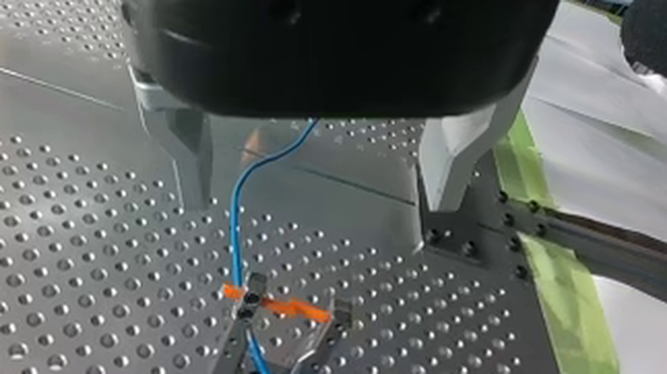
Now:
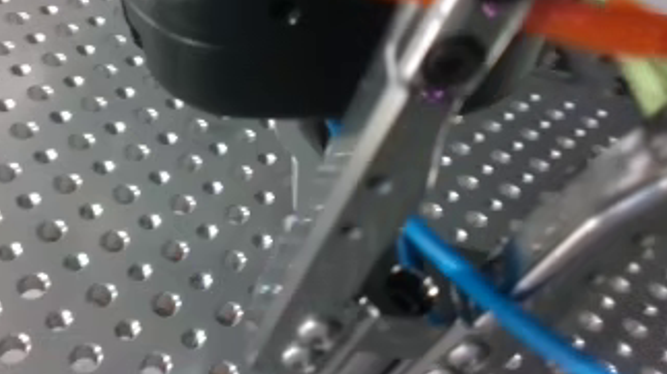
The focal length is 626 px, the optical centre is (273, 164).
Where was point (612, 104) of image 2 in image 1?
[513, 286]
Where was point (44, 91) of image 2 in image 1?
[113, 248]
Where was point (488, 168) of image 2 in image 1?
[403, 326]
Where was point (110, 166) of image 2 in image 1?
[148, 301]
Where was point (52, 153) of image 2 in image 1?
[114, 290]
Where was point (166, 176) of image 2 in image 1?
[181, 311]
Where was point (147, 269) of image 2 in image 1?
[162, 371]
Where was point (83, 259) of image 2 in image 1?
[125, 360]
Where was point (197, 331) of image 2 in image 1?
out of view
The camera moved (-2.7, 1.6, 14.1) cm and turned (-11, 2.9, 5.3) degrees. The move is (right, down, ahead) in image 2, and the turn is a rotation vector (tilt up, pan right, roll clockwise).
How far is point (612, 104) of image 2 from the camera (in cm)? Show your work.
In image 1: (513, 286)
Lens distortion: small
With the camera's turn undone = (513, 286) rotated by (11, -2.9, -5.3) degrees = (478, 143)
Disparity in x = 478 − 612 = -134 px
Pixels from centre = 478 − 273 = 205 px
Depth = (focal length × move right − pixels from centre × move ahead) ÷ disparity = (626 × (-2.7) − 205 × 14.1) ÷ (-134) = (-1690.2 − 2890.5) ÷ (-134) = -4580.7 ÷ (-134) = 34.2 cm
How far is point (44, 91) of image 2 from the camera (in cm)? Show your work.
In image 1: (113, 248)
Lens distortion: small
With the camera's turn undone = (113, 248) rotated by (11, -2.9, -5.3) degrees = (83, 144)
Disparity in y = 144 − 91 = 53 px
Pixels from centre = 144 − 164 = -20 px
Depth = (focal length × move down − pixels from centre × move ahead) ÷ disparity = (626 × 1.6 − (-20) × 14.1) ÷ 53 = (1001.6 − (-282)) ÷ 53 = 1283.6 ÷ 53 = 24.2 cm
